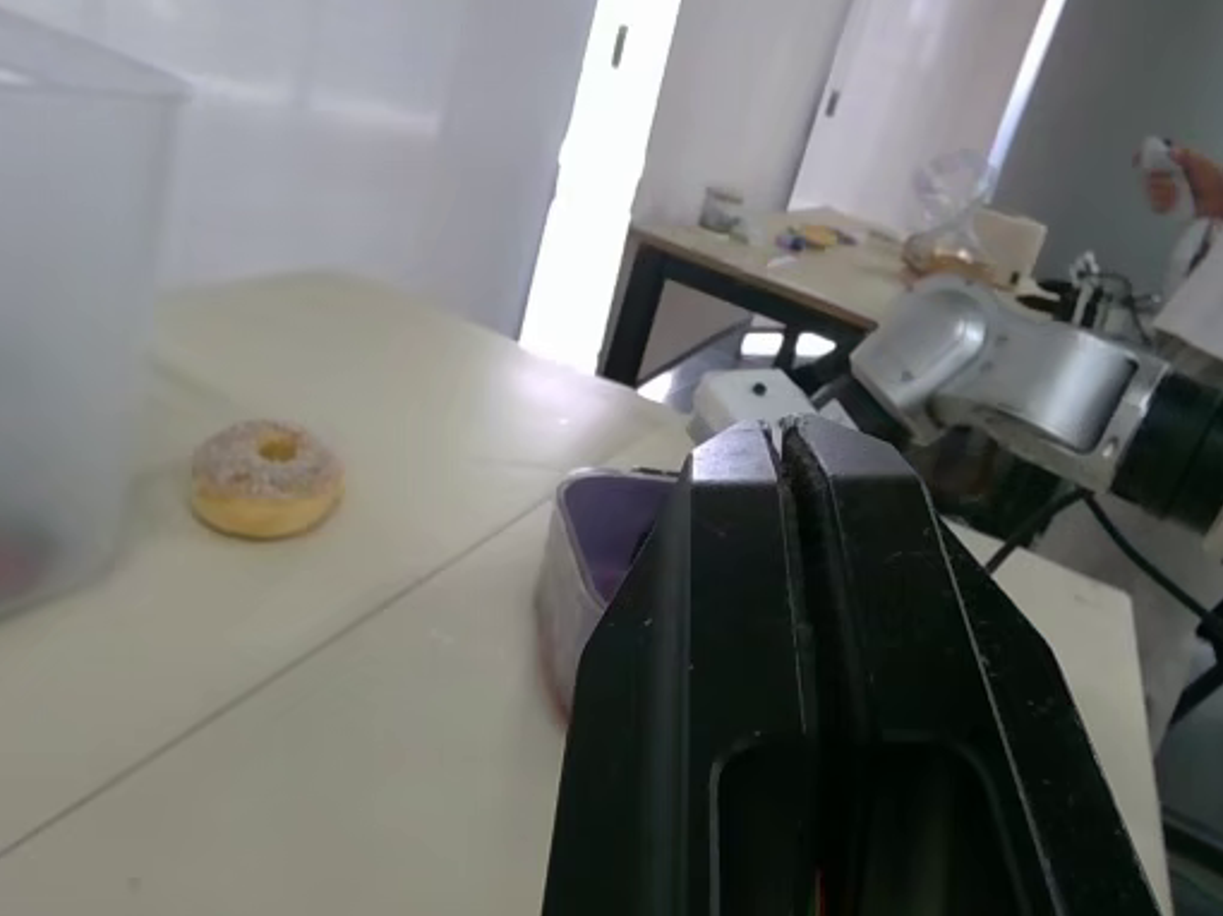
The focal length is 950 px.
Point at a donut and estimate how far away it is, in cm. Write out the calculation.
Pixel: (267, 480)
Edges: (193, 479), (344, 479)
Apparent size = 344 - 193 = 151 px
Actual size ~ 7.4 cm
Depth = focal length * actual size / apparent size = 950 * 7.4 / 151 = 46.6 cm
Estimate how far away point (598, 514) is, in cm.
49.9
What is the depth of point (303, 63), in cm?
94.0
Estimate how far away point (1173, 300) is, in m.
1.034
